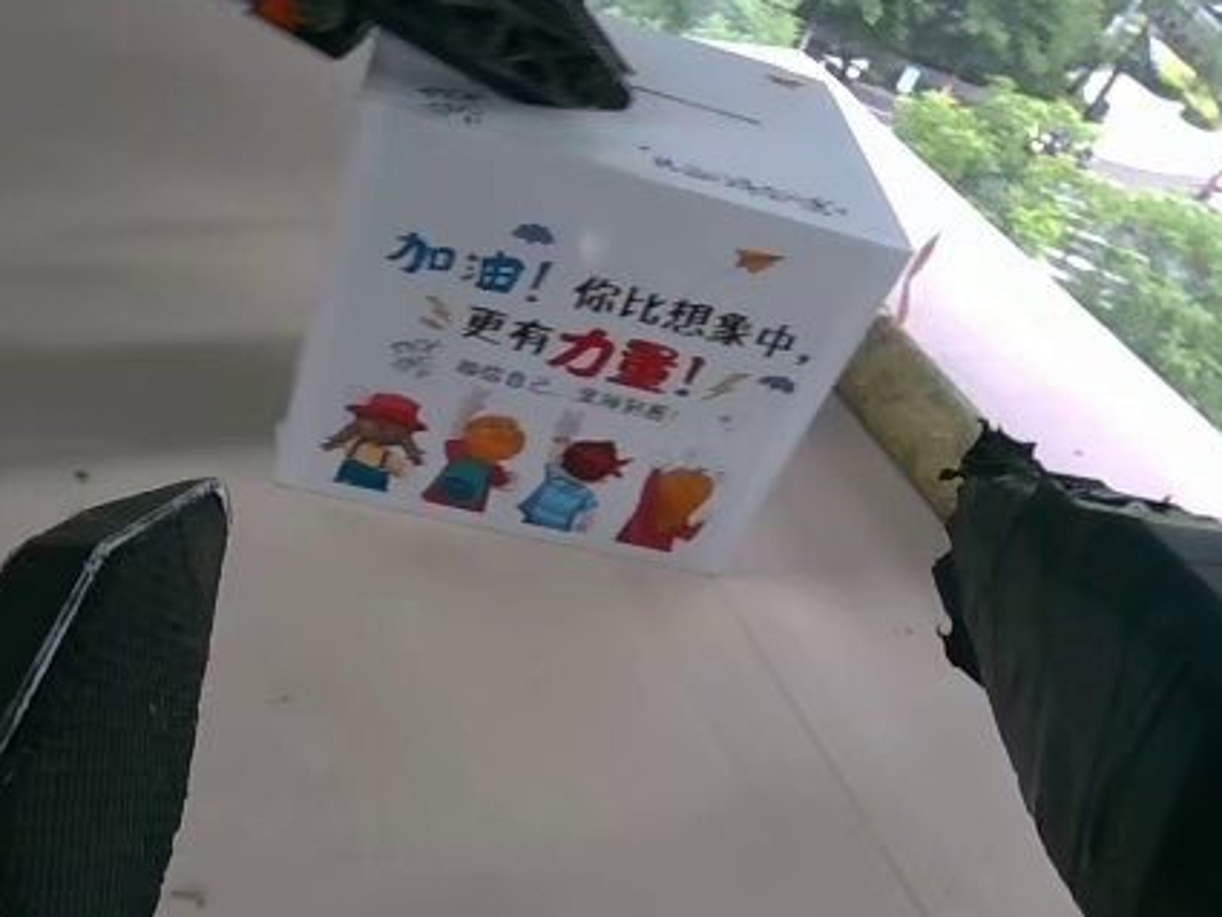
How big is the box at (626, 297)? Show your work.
Physical span ≈ 15.7 cm
Edge pixels: (341, 226), (849, 353)
Span in the image = √((849 − 341)² + (353 − 226)²) = 524 px
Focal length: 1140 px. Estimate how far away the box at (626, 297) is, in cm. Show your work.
Distance = focal length × physical span / span in the image = 1140 × 15.7 / 524 = 34.2 cm
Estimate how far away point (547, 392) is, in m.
0.36
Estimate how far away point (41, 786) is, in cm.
6.5
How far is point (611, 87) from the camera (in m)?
0.34
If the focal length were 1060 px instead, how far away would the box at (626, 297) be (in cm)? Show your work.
Distance = focal length × physical span / span in the image = 1060 × 15.7 / 524 = 31.8 cm
